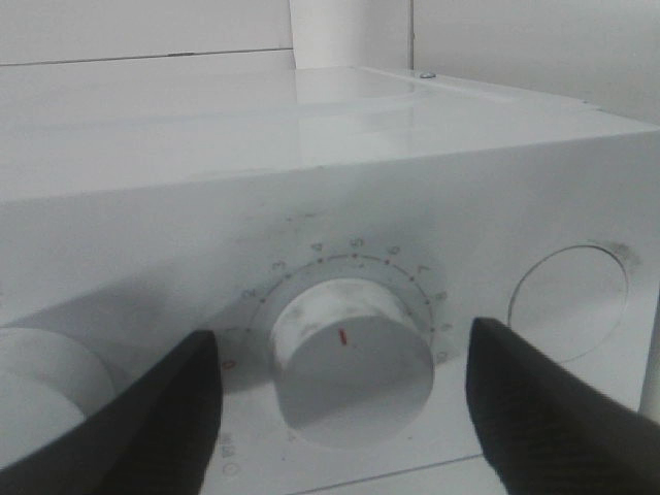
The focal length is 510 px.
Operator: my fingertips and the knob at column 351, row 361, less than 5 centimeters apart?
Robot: yes
